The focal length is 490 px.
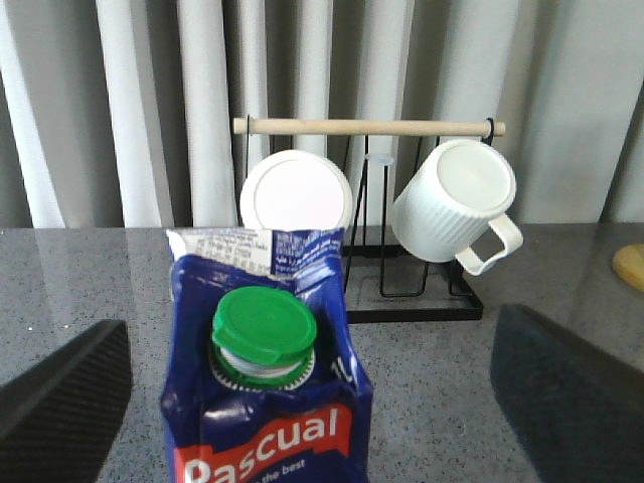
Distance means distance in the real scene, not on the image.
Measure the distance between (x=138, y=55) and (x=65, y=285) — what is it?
24.9 centimetres

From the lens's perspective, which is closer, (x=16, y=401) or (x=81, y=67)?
(x=16, y=401)

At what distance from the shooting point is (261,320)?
14.6 cm

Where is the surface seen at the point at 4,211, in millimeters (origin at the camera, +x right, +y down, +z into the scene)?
(-394, -9, 616)

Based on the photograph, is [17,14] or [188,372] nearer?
[188,372]

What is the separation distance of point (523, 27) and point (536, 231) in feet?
0.864

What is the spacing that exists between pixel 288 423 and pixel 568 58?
1.934 ft

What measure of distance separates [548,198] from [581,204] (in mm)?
45

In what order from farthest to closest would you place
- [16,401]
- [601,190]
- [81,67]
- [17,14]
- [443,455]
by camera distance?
[601,190] → [81,67] → [17,14] → [443,455] → [16,401]

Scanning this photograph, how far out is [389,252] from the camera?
0.572 meters

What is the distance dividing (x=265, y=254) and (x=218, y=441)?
66 mm

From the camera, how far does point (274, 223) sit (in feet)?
1.211

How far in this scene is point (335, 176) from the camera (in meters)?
0.376

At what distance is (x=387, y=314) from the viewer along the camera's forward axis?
461 millimetres

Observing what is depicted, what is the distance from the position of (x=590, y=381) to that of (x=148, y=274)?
51.0cm

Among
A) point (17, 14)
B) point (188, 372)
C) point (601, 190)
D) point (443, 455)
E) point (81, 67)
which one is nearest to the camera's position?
point (188, 372)

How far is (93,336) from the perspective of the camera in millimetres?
86

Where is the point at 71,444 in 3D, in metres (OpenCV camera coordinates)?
(-0.037, 0.033, 0.074)

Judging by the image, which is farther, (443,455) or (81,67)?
(81,67)

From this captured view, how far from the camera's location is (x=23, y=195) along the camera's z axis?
62.0cm

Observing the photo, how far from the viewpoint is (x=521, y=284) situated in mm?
552

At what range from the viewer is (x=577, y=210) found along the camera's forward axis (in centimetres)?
68.5

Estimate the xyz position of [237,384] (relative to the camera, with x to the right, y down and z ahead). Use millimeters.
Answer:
(-24, 47, 141)
